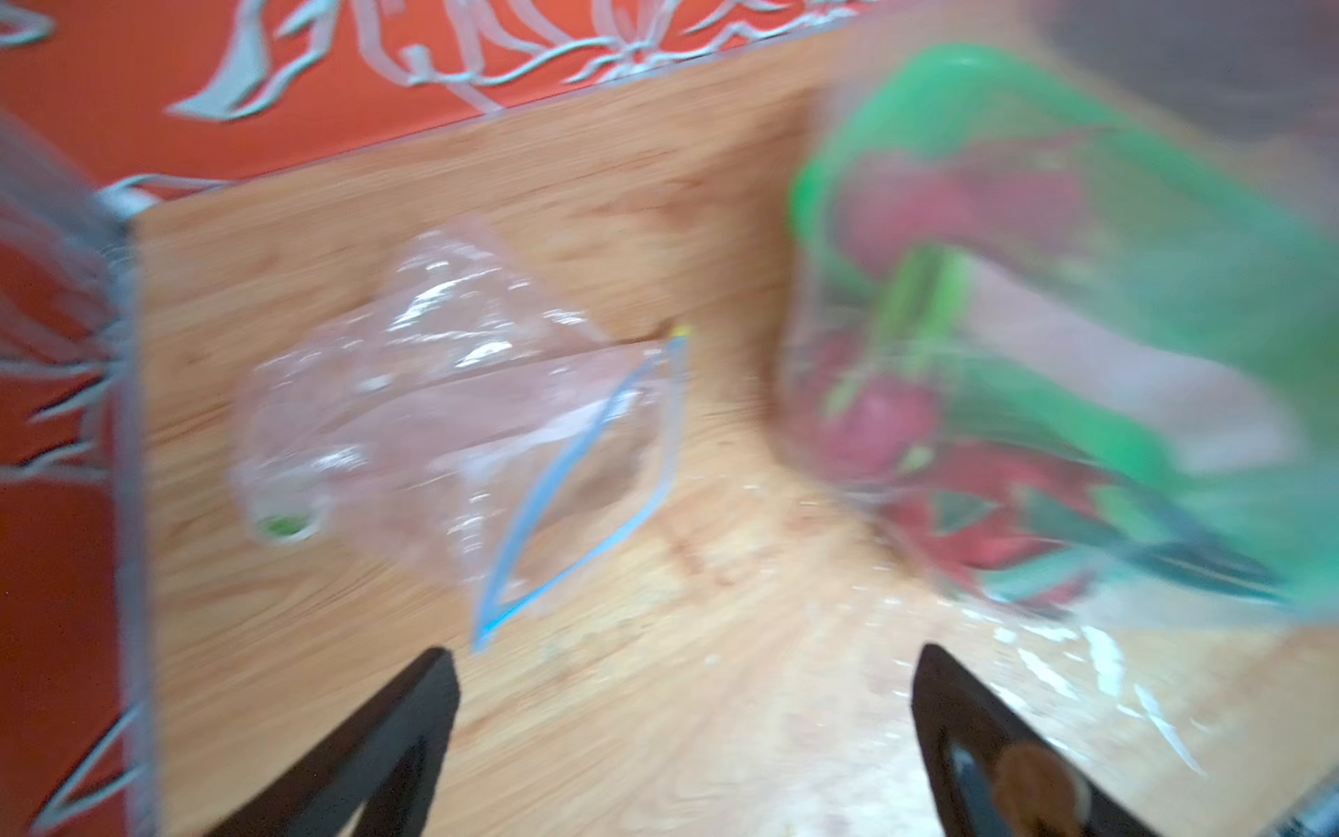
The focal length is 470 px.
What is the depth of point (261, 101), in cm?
37.7
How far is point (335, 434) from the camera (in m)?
0.340
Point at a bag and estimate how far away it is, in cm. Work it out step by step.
Position in the image: (457, 425)
Opposite edges: (296, 347), (644, 521)
Apparent span = sqrt((644 - 296)^2 + (521 - 347)^2) = 389 px
True span ≈ 29.8 cm
Distance from the camera = focal length * true span / apparent span = 470 * 29.8 / 389 = 36.0 cm
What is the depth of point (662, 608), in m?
0.311
